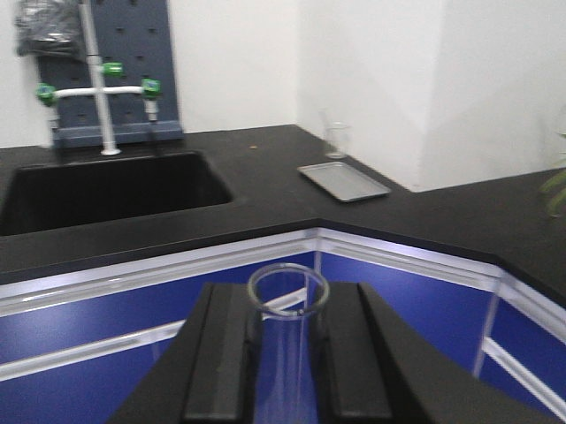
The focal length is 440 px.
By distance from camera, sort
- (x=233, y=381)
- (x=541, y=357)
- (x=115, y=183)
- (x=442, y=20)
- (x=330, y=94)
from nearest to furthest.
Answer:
(x=233, y=381)
(x=541, y=357)
(x=442, y=20)
(x=115, y=183)
(x=330, y=94)

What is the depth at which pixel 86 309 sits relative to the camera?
0.86m

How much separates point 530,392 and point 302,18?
1.25 metres

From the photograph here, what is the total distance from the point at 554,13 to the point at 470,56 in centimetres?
26.5

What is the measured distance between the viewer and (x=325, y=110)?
146.0 cm

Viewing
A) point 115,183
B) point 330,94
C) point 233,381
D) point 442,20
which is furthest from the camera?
point 330,94

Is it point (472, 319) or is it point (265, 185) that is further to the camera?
point (265, 185)

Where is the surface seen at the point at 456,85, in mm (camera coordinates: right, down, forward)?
(405, -263, 1021)

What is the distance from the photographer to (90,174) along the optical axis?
1.24 metres

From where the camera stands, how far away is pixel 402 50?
3.484 ft

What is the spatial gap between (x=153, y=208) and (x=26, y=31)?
585 millimetres

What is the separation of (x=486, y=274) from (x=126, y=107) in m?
1.13

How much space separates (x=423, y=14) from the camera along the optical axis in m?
0.98

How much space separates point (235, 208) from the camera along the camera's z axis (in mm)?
1003

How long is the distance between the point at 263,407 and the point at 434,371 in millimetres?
50

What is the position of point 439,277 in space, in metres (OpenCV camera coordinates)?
(0.334, 0.170, 0.937)

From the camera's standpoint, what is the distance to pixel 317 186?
44.20 inches

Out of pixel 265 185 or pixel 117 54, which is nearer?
pixel 265 185

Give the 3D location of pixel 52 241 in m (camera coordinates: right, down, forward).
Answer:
(-0.441, 0.083, 0.849)

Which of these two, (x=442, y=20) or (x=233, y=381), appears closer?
(x=233, y=381)

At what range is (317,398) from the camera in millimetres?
91

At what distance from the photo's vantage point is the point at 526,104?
1138mm

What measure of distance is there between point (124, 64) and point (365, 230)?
0.91m
